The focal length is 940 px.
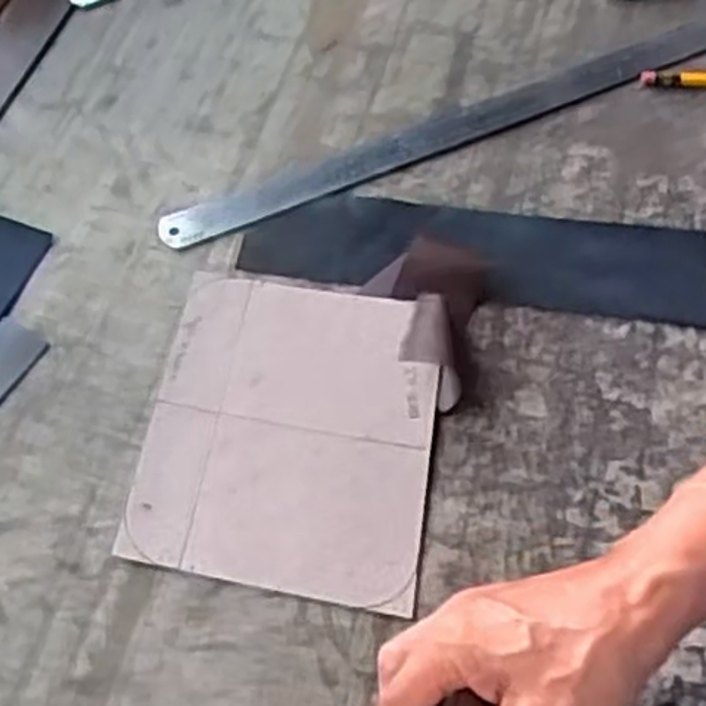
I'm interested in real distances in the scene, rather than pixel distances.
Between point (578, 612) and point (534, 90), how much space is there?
43.5 cm

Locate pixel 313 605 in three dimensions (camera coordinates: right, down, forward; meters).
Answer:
(-0.023, 0.132, 0.521)

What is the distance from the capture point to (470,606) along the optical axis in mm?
439

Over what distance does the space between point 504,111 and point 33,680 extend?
1.627ft

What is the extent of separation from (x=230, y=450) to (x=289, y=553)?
0.070 metres

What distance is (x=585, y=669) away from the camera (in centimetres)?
40.5

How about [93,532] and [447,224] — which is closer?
[93,532]

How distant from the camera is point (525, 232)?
645 millimetres

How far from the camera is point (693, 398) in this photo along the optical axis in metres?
0.596

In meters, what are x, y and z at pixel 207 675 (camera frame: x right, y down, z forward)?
(-0.077, 0.164, 0.503)

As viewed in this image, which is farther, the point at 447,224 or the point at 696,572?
the point at 447,224

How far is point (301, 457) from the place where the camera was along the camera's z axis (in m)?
0.561

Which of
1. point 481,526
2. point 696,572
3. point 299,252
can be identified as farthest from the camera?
point 299,252

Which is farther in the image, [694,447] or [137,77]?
[137,77]

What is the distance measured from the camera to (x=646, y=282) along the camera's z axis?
63.1 centimetres

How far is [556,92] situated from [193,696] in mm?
495

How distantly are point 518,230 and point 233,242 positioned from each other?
7.58 inches

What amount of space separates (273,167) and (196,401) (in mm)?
190

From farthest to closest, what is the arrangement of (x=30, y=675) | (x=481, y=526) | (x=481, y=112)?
(x=481, y=112), (x=481, y=526), (x=30, y=675)

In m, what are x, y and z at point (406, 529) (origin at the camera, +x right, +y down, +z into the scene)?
(0.027, 0.096, 0.544)

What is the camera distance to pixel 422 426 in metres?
0.572

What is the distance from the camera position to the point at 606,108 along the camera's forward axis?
715mm

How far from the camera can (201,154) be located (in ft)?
2.202
